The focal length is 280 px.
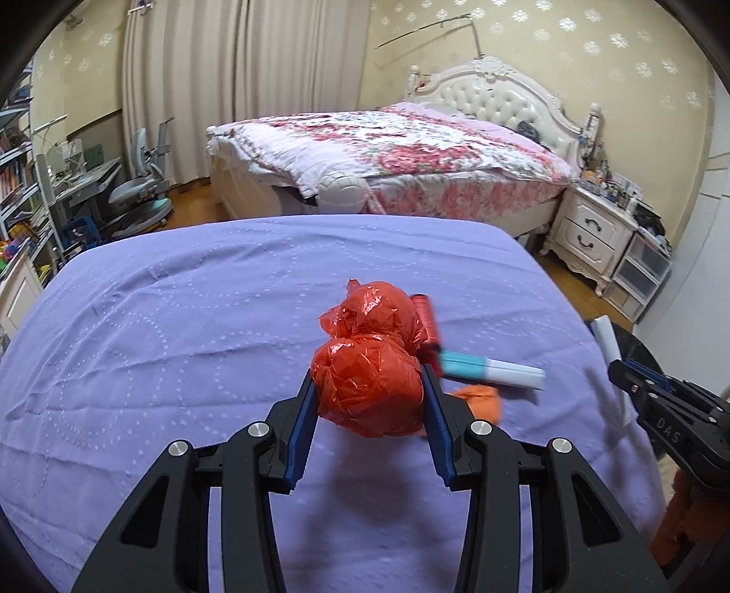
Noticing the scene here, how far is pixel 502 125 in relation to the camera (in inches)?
68.41

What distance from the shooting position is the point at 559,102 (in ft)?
4.204

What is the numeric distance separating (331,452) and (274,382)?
6.3 cm

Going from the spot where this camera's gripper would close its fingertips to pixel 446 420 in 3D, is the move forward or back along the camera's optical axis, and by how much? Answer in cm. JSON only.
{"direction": "back", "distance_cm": 4.9}

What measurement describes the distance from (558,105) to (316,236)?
2.263 metres

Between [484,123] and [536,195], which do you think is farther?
[484,123]

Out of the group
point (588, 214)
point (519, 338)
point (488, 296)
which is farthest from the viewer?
point (588, 214)

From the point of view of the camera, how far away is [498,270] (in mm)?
300

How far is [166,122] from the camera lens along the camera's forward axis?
1335 mm

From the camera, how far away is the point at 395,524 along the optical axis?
0.118 metres

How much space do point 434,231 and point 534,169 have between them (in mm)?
1117

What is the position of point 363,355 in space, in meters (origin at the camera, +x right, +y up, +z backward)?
(-0.002, -0.019, -0.105)

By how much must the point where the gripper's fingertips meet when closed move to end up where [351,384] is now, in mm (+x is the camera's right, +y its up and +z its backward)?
(-6, 6, 29)

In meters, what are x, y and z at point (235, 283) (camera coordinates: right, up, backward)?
(-0.130, 0.023, -0.251)

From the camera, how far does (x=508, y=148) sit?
4.017 ft

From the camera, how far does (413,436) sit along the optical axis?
0.522 ft

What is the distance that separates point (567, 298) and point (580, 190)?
68.8 cm

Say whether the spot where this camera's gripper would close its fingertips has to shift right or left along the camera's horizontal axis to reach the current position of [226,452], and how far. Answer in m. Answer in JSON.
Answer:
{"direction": "left", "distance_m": 0.040}

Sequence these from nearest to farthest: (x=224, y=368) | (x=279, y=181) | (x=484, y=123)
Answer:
(x=224, y=368), (x=279, y=181), (x=484, y=123)

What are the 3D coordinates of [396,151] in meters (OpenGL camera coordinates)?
(0.074, 0.421, -0.674)

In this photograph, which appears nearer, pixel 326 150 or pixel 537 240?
pixel 326 150

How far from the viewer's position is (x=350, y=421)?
0.333 ft

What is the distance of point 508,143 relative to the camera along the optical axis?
1.328m

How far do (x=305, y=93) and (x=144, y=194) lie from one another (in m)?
1.869

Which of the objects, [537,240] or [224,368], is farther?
[537,240]

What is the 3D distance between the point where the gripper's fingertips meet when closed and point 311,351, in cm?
8.3

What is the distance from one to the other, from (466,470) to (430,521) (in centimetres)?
9.4
